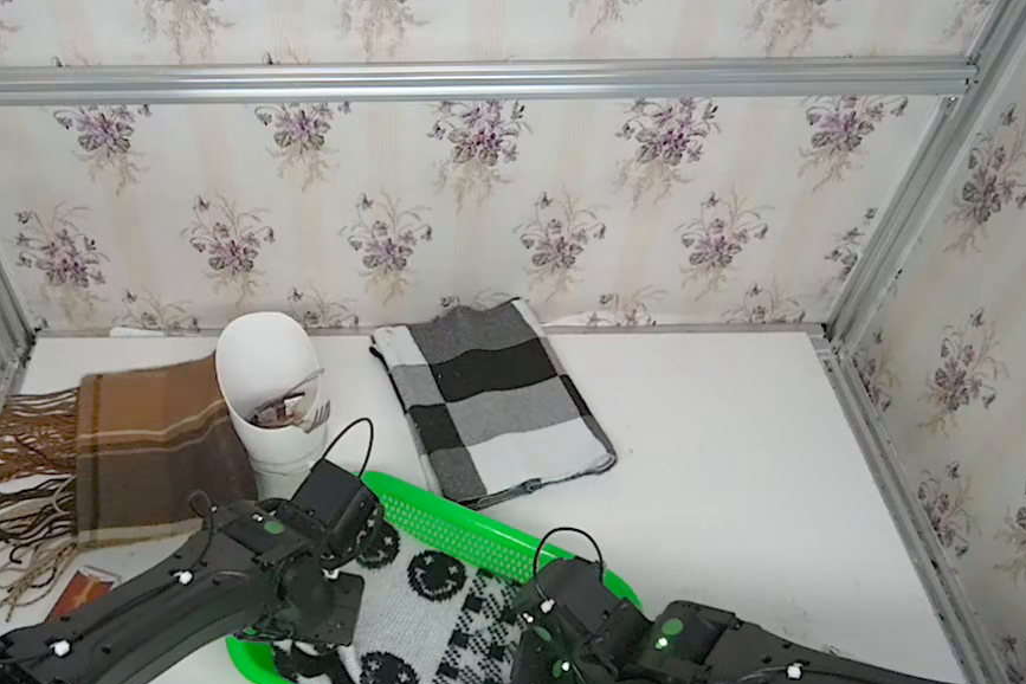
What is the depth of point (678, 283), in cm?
123.0
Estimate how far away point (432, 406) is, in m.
1.12
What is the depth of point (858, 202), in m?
1.11
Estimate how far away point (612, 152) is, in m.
1.07
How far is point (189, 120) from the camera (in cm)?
103.1
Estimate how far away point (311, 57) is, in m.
0.97
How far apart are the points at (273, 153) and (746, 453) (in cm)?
70.2
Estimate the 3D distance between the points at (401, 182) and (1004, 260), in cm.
69.6
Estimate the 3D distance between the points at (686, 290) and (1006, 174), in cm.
39.5
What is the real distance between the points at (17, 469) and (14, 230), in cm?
31.7
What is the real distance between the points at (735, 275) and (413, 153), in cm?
49.6
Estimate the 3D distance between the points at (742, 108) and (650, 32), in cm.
15.8
